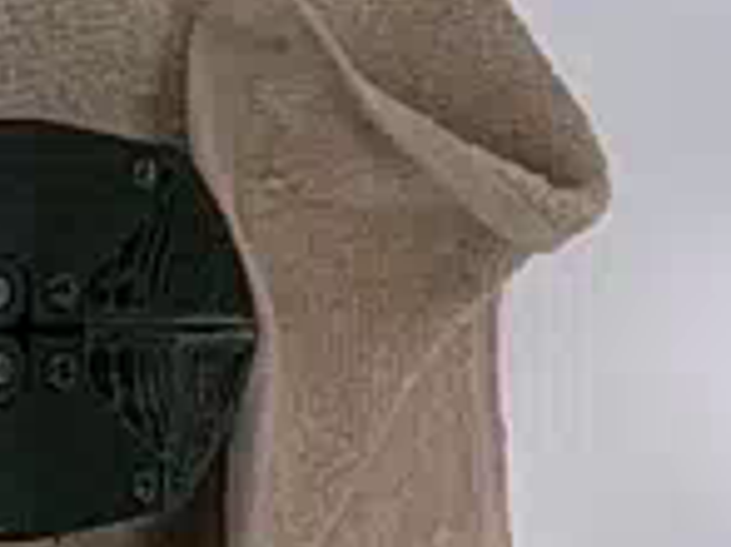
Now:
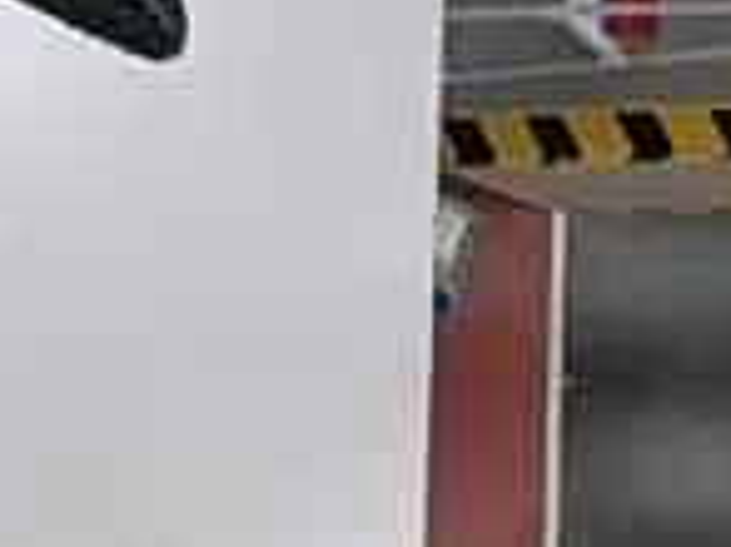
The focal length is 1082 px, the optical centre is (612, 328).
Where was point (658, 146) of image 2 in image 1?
out of view
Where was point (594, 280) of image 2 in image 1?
out of view
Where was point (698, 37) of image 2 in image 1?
out of view
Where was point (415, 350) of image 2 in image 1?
out of view
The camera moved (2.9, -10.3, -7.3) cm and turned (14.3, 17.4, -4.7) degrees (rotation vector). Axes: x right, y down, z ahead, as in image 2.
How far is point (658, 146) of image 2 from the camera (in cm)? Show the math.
In image 1: out of view, so can't triangulate
Estimated depth: about 210.3 cm
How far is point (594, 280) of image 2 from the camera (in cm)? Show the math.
In image 1: out of view, so can't triangulate
Estimated depth: about 356.4 cm
